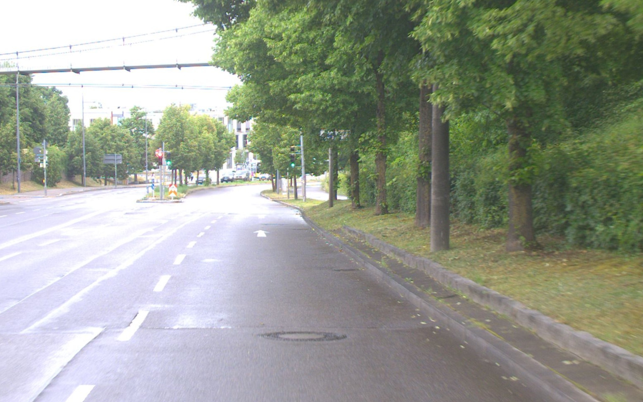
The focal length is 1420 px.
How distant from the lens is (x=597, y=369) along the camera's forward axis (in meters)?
10.4

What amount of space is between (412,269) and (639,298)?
8.55 meters

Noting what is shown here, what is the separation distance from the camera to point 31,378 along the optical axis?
10.8 metres

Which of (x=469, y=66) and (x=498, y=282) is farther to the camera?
(x=469, y=66)

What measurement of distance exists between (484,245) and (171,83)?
45.5 meters

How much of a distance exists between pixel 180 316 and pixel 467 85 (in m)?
4.39

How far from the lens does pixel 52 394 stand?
33.4 ft

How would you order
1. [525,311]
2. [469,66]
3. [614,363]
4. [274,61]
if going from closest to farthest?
1. [614,363]
2. [525,311]
3. [469,66]
4. [274,61]

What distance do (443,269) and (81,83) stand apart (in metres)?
54.2

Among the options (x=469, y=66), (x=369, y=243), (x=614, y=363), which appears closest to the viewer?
(x=614, y=363)

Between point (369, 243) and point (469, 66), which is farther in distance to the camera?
point (369, 243)

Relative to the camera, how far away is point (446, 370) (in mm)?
11573

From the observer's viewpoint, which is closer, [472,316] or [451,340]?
[451,340]

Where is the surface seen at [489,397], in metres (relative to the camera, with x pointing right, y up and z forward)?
(1.18, -1.37, 10.00)

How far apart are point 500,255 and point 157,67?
2045 inches

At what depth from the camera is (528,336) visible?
41.0ft

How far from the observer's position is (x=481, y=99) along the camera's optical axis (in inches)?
690

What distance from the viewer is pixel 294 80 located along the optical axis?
1842 inches

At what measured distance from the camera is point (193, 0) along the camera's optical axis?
29.5 metres

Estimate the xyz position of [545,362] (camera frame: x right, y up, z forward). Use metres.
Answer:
(1.73, -1.24, 11.01)

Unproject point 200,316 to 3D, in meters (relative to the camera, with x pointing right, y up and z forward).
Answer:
(-1.36, -1.28, 15.93)

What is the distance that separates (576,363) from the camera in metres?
10.8

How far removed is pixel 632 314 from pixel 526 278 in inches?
171
